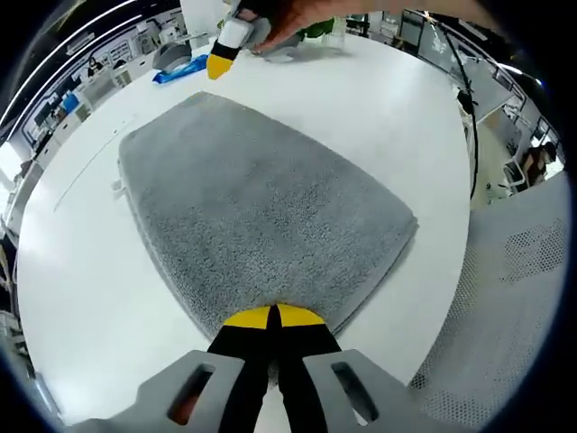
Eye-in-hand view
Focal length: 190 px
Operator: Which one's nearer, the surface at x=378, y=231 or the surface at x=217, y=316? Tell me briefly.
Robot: The surface at x=217, y=316, by the look of it.
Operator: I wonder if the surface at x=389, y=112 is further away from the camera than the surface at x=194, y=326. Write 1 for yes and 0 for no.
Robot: 1
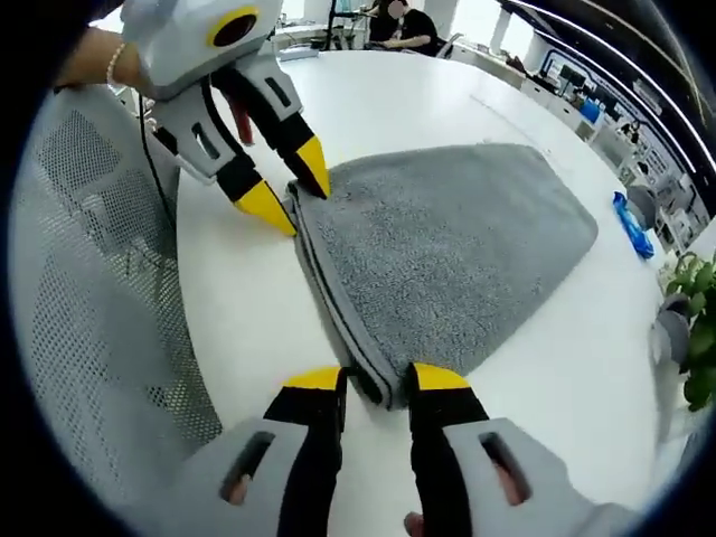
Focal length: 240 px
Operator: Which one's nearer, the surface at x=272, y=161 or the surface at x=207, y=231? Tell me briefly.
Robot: The surface at x=207, y=231, by the look of it.
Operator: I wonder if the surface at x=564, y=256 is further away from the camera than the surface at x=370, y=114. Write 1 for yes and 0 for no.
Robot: 0
